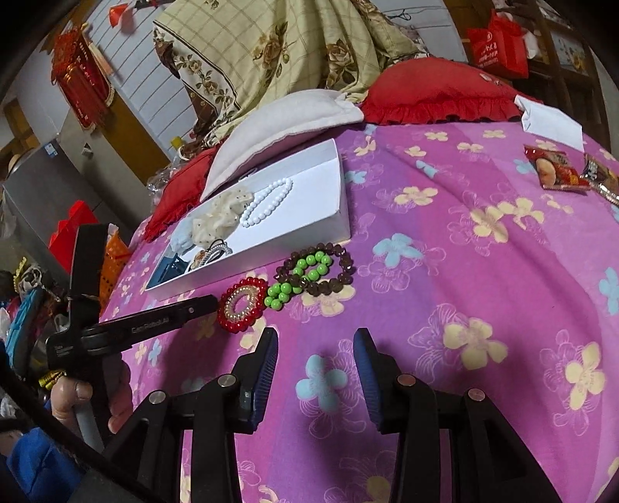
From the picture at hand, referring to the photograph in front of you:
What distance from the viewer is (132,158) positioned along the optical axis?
1.11 meters

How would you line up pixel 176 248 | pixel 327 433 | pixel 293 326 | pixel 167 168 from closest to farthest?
pixel 327 433 < pixel 293 326 < pixel 176 248 < pixel 167 168

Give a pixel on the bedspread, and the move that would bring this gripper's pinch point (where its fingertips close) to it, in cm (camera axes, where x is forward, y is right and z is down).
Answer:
(464, 270), offset (1.6, 10.8, -4.0)

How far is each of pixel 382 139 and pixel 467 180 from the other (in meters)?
0.17

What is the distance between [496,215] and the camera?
0.14 meters

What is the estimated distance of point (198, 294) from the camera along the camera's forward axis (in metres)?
0.29

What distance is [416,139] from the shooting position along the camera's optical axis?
28.6 cm

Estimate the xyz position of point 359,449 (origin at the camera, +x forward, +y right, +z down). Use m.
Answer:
(0.109, 0.027, 0.100)

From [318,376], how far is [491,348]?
0.373 ft

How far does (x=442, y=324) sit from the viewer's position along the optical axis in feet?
0.42

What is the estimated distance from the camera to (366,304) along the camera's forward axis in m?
0.17

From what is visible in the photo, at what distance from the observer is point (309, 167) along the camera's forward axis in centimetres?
36.5

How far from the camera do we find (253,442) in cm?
13.7

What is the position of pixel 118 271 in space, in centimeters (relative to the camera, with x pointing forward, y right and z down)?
(59.3, -63.4, -1.2)

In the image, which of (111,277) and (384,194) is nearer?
(384,194)

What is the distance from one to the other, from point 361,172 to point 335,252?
14.6cm

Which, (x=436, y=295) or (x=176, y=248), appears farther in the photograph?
(x=176, y=248)

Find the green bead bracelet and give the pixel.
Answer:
[306, 274]

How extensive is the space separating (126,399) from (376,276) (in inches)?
9.22
